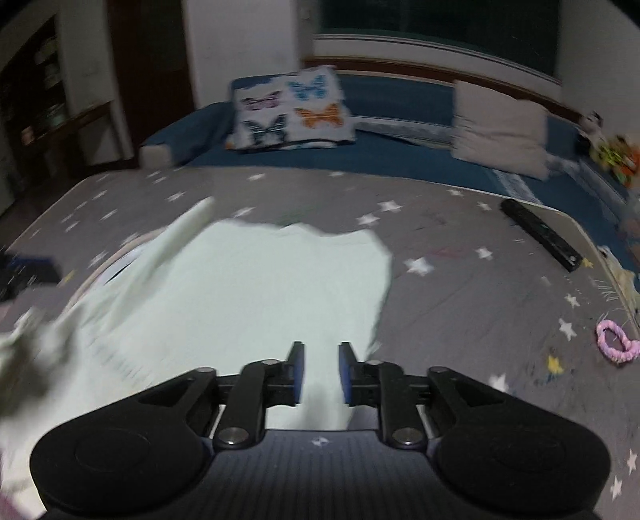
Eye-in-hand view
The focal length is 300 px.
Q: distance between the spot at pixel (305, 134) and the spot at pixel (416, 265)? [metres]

About 1.28 m, straight-line.

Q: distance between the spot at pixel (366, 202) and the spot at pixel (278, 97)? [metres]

About 1.31 m, straight-line.

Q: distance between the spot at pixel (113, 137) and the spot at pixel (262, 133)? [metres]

About 1.89 m, straight-line.

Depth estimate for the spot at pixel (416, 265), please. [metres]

Roughly 0.32 m.

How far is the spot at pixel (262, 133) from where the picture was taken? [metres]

Roughly 1.35 m from the viewpoint.

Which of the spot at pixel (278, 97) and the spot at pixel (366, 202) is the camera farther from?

The spot at pixel (278, 97) is further.

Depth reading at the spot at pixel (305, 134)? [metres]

1.37 m or so.

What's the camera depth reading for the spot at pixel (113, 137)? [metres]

Around 2.05 m.

